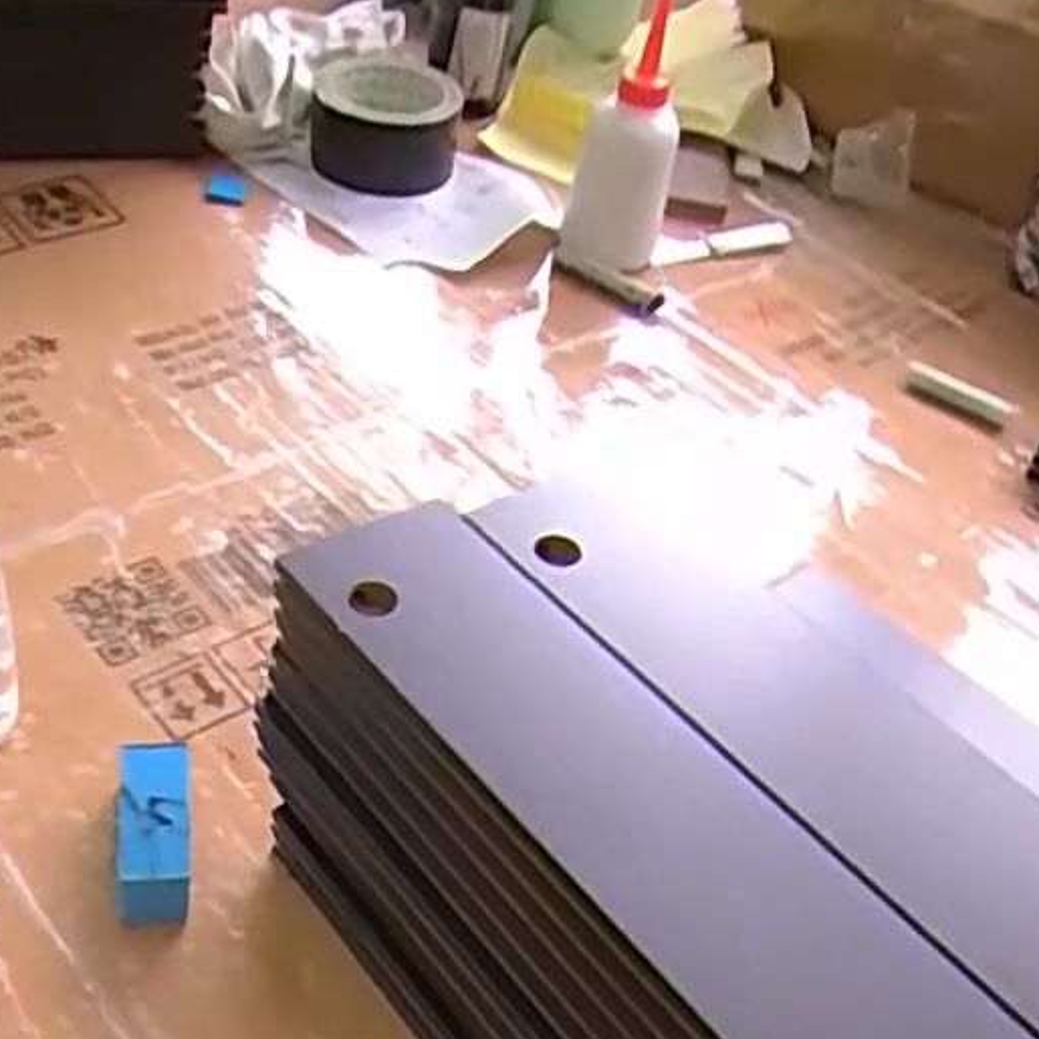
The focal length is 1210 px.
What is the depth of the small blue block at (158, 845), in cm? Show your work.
Edge pixels: (153, 744), (153, 925)
Actual size ≈ 6.3 cm
Size in the image = 925 - 744 = 181 px
Distance = focal length × actual size / size in the image = 1210 × 6.3 / 181 = 42.1 cm
